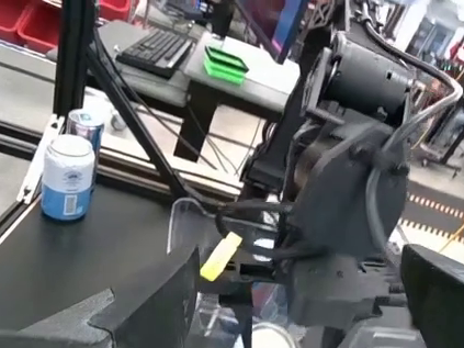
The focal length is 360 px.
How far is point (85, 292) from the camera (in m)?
0.473
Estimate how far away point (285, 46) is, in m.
0.870
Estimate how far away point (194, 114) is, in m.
1.001
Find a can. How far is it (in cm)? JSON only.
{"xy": [69, 157], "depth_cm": 50.0}
